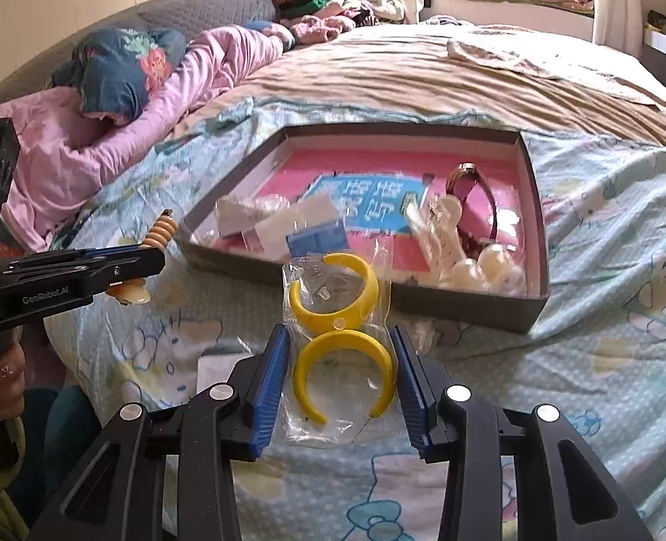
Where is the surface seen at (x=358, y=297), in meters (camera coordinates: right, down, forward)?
(0.010, 0.011, 0.121)

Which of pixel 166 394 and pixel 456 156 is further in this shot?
pixel 456 156

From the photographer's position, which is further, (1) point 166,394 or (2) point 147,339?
(2) point 147,339

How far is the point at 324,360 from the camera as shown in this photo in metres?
0.109

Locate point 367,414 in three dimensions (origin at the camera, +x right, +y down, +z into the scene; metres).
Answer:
(0.012, 0.051, 0.102)

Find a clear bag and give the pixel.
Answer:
(332, 339)

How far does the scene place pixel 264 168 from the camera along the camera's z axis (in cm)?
36.3

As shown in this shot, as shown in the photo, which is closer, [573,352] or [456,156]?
[573,352]

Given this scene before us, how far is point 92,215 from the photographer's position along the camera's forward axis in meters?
0.425

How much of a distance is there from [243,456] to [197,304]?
20.6 centimetres

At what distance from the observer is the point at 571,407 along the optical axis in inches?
4.97

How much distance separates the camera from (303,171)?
1.156ft

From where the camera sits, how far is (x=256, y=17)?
143.8 centimetres

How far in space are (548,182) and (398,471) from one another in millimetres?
292

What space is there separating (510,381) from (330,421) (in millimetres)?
117

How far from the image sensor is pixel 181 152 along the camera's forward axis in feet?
1.721

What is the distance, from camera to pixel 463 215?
0.247m

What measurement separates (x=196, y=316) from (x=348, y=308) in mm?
172
